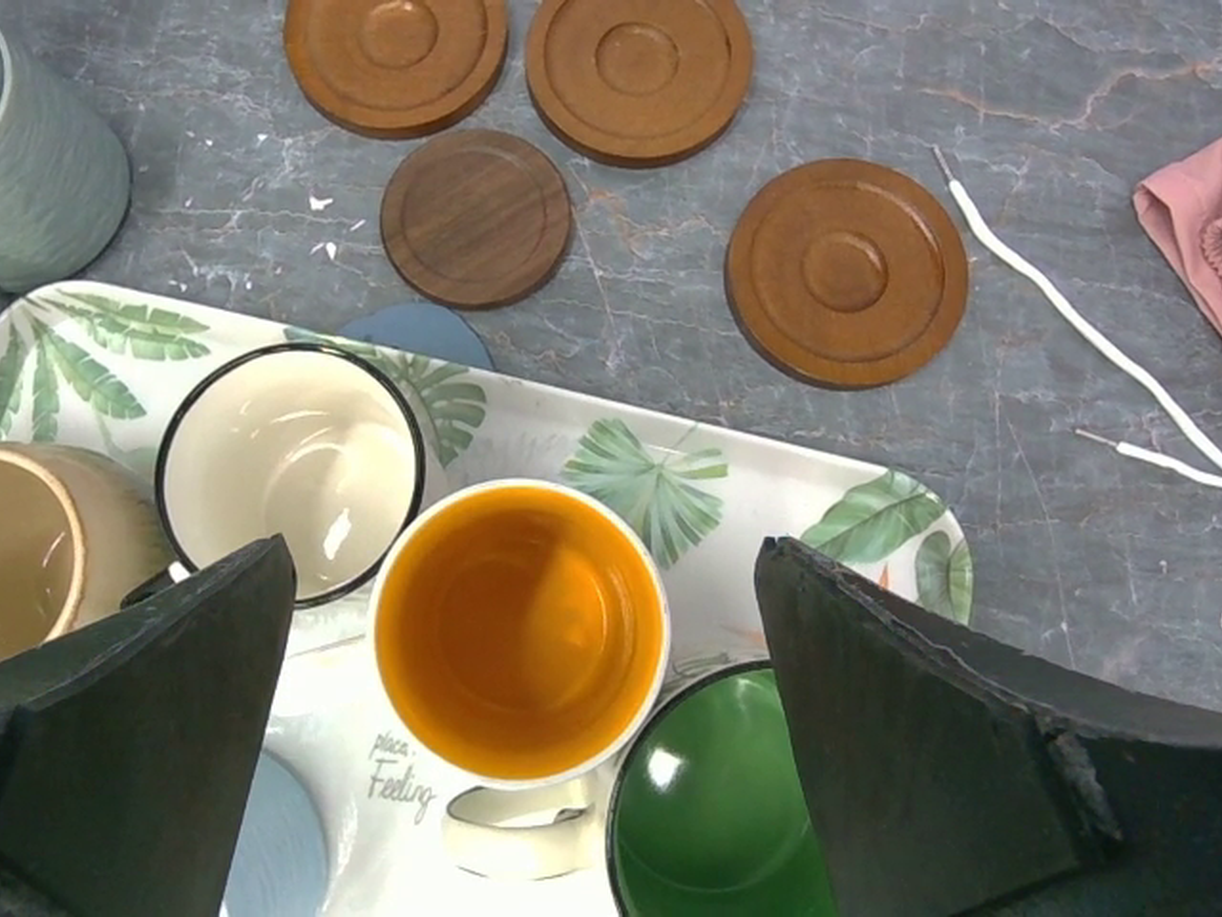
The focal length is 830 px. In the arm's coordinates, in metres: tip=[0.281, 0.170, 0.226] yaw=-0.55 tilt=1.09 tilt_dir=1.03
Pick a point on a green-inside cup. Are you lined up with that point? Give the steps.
Green-inside cup: at (711, 839)
Where the gripper would land, going straight down: (534, 596)
Error right in the image ≈ 0.071 m
Error up in the image ≈ -0.096 m
Image right, in the arm's axes = (cos(yaw), sin(yaw)) = (cos(-0.55), sin(-0.55)) = (0.853, -0.523)
Image up, in the arm's axes = (-sin(yaw), cos(yaw)) = (0.523, 0.853)
Move = error right · image right + error up · image up = 0.071 · (0.853, -0.523) + (-0.096) · (0.523, 0.853) = (0.010, -0.119) m
New position = tip + move = (0.281, 0.170) + (0.010, -0.119) = (0.291, 0.051) m
Distance to move = √(0.010² + (-0.119)²) = 0.119 m
Lined up (within 0.02 m)? 0.119 ≥ 0.02, so no
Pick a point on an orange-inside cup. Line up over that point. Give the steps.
Orange-inside cup: at (520, 631)
Where the gripper would land, going straight down: (534, 596)
Error right in the image ≈ -0.006 m
Error up in the image ≈ -0.014 m
Image right, in the arm's axes = (cos(yaw), sin(yaw)) = (cos(-0.55), sin(-0.55)) = (0.853, -0.523)
Image up, in the arm's axes = (-sin(yaw), cos(yaw)) = (0.523, 0.853)
Move = error right · image right + error up · image up = -0.006 · (0.853, -0.523) + (-0.014) · (0.523, 0.853) = (-0.012, -0.009) m
New position = tip + move = (0.281, 0.170) + (-0.012, -0.009) = (0.269, 0.161) m
Distance to move = √((-0.012)² + (-0.009)²) = 0.015 m
Lined up to begin with (within 0.02 m)? 0.015 < 0.02, so yes
